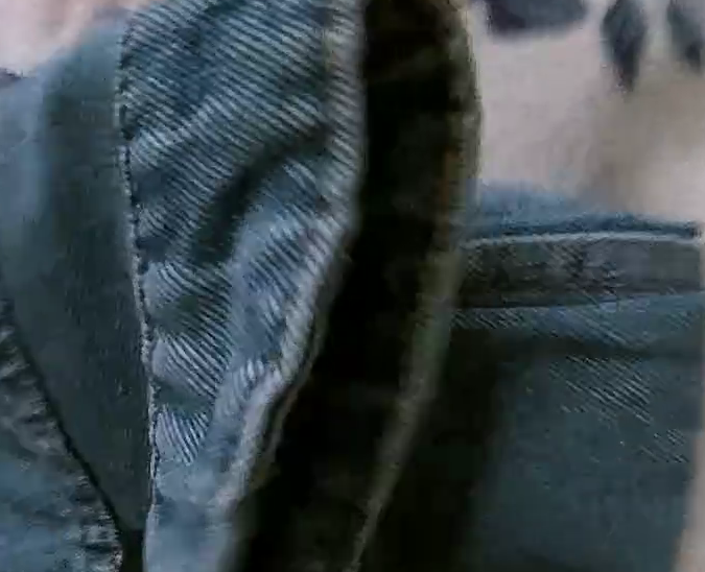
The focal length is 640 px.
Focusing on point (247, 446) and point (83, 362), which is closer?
point (247, 446)

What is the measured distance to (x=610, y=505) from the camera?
11.1cm

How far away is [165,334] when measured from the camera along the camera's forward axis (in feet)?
0.253

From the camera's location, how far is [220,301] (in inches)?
2.97

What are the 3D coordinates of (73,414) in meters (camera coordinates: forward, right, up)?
(0.106, -0.052, -0.023)

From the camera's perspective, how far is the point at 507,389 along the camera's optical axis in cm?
11.5

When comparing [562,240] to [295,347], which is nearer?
[295,347]

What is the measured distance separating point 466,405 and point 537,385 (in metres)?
0.014

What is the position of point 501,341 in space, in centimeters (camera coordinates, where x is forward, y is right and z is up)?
(11.4, 2.8, -1.0)

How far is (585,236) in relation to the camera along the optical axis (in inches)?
4.34

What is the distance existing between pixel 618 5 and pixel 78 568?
177 mm

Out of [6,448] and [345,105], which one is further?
[6,448]

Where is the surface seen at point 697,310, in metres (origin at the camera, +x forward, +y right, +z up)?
(0.113, 0.071, -0.002)

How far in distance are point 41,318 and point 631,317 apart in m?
0.111

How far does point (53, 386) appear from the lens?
105 mm

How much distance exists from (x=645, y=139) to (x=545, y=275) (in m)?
0.048

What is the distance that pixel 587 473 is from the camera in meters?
0.112

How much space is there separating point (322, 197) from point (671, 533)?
0.104 meters

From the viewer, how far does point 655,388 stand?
112mm

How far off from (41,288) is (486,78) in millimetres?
107

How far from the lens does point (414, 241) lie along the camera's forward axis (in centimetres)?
8.4
